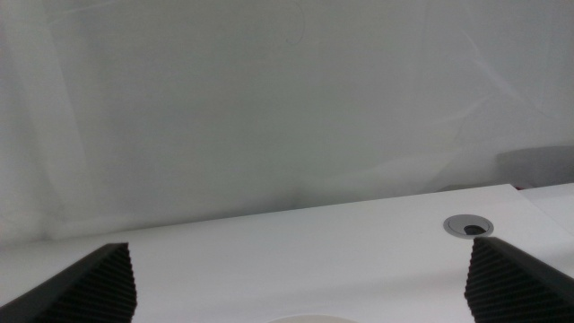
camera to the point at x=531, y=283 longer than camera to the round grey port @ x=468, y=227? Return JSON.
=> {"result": false}
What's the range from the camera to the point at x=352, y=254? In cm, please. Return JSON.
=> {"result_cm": 48.9}
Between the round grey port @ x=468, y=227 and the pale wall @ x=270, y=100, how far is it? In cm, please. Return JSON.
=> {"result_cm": 30.8}
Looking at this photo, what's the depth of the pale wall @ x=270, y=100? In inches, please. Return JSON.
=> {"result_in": 22.1}
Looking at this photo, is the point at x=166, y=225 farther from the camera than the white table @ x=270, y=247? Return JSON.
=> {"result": true}
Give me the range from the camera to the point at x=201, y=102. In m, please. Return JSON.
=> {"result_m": 0.553}
